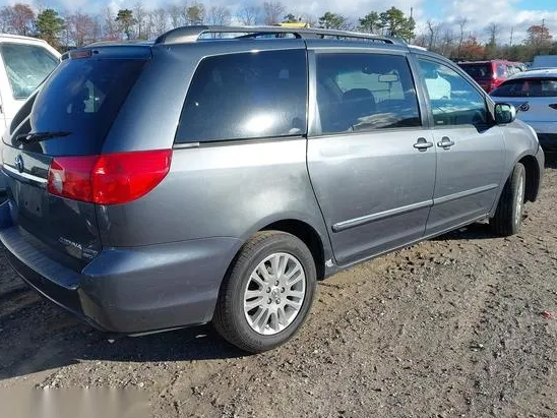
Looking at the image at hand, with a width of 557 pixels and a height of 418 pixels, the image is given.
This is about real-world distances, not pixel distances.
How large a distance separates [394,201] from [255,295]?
131cm

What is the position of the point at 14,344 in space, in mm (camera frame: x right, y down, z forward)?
(-1639, 840, 3336)

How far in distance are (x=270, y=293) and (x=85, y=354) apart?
1.17 metres

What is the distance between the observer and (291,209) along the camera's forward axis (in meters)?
3.09

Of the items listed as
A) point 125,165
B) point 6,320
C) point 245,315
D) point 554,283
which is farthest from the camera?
point 554,283

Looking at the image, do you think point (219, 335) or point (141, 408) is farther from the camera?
point (219, 335)

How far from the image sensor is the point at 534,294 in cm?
409

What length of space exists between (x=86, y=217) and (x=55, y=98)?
0.93m

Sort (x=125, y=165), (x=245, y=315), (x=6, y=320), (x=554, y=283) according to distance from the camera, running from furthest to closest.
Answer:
(x=554, y=283) → (x=6, y=320) → (x=245, y=315) → (x=125, y=165)

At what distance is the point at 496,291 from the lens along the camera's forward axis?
13.6 ft

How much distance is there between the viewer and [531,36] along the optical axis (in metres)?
72.0

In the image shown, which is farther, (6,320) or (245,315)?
(6,320)

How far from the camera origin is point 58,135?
2787 millimetres

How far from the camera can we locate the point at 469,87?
4.78 metres

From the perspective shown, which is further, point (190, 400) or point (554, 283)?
point (554, 283)

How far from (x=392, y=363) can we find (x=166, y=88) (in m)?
1.98

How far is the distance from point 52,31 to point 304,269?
2832 cm

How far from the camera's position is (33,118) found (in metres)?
3.14

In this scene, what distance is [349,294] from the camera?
4082 millimetres

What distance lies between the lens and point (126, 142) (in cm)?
255

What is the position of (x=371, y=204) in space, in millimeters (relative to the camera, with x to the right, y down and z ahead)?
(621, -28, 3641)

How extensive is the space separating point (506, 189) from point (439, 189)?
4.09ft

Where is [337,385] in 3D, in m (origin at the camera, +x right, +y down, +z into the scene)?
(0.32, 0.95, 2.94)
